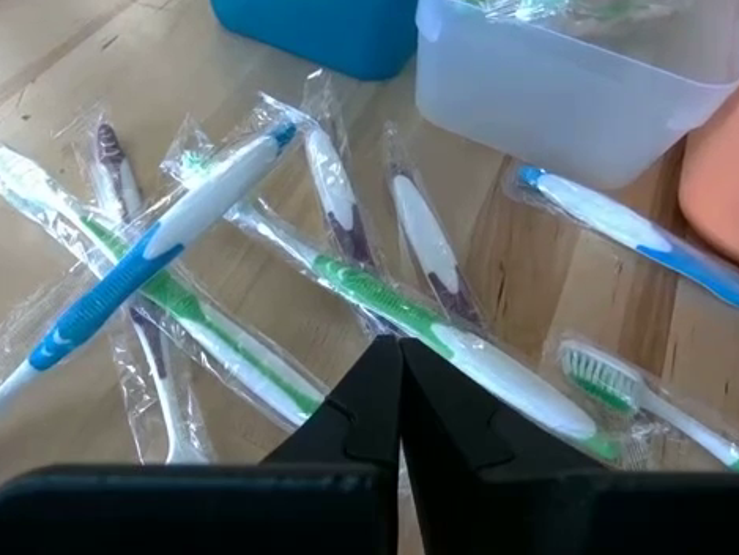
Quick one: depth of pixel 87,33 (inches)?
10.3 inches
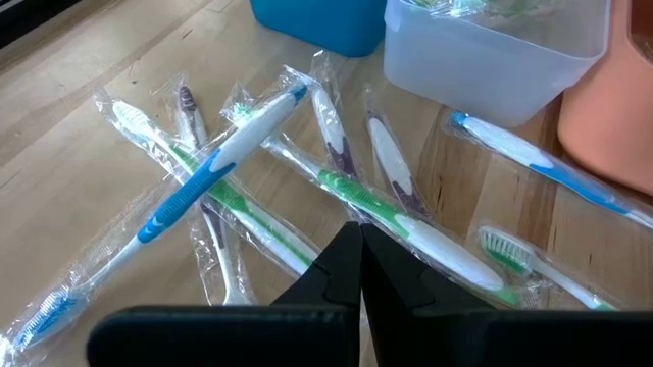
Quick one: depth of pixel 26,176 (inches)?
7.6 inches
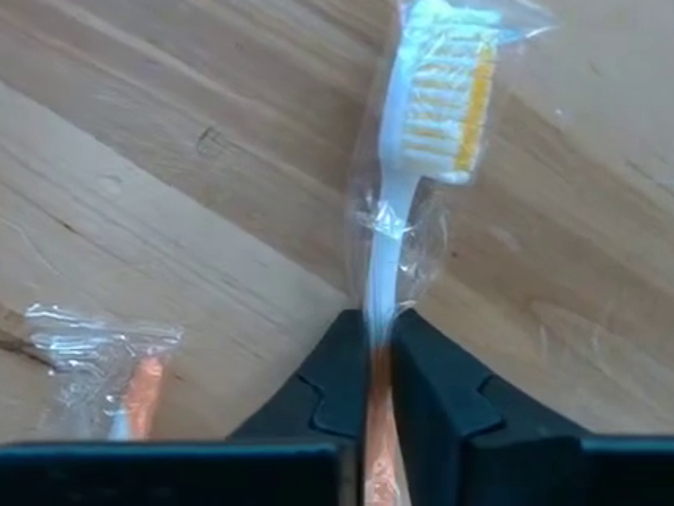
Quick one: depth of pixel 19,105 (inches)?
3.9 inches
